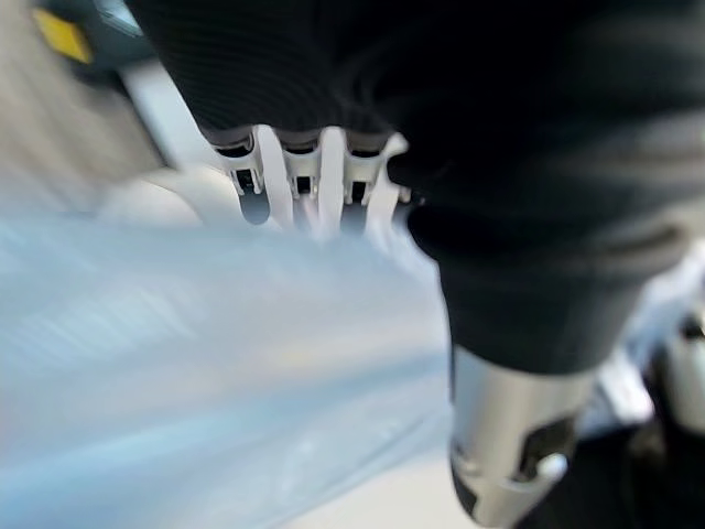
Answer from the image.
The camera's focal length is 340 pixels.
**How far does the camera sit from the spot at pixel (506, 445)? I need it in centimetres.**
About 6 centimetres

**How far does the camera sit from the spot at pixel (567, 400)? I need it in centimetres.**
About 6 centimetres

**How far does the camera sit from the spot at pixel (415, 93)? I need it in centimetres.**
About 7 centimetres

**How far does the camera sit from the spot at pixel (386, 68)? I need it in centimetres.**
About 7 centimetres

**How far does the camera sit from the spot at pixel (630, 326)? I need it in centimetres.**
About 6 centimetres

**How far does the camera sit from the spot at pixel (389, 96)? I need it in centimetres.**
About 7 centimetres

